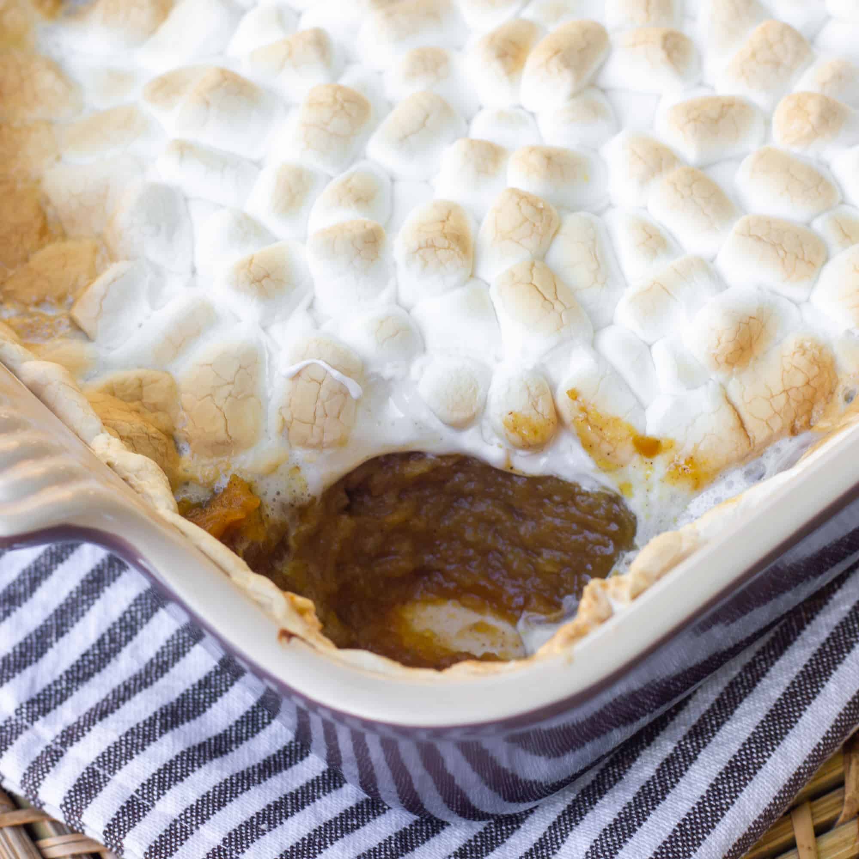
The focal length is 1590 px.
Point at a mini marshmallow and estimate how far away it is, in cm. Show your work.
Position in the image: (738, 328)
Edges: (689, 349), (793, 304)
Size in the image = √((793 - 689)² + (349 - 304)²) = 113 px
Actual size ≈ 1.6 cm
Depth = focal length · actual size / size in the image = 1590 · 1.6 / 113 = 22.5 cm
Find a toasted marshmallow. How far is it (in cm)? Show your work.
Position in the image: (599, 409)
Edges: (574, 349), (624, 464)
Size in the image = √((624 - 574)² + (464 - 349)²) = 125 px
Actual size ≈ 1.7 cm
Depth = focal length · actual size / size in the image = 1590 · 1.7 / 125 = 21.6 cm
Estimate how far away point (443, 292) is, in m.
0.223
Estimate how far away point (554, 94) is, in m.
0.233
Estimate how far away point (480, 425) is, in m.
0.225
